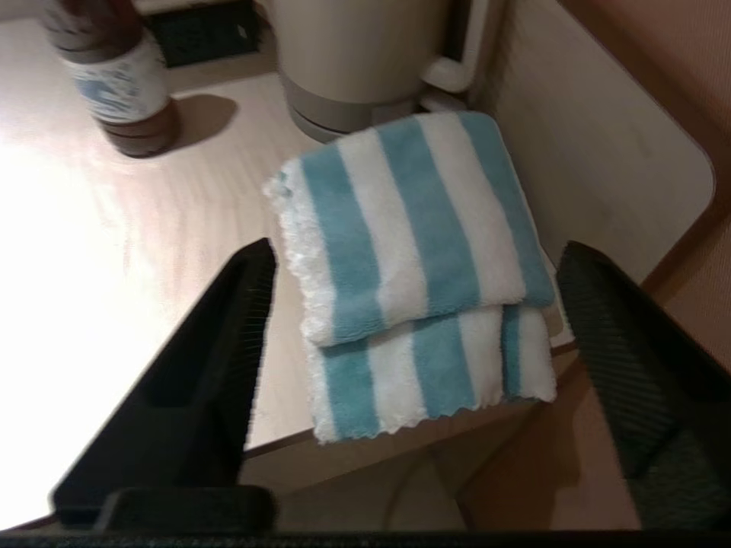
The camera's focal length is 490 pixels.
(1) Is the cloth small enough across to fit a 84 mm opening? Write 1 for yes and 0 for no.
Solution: 0
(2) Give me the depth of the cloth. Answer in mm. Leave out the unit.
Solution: 297
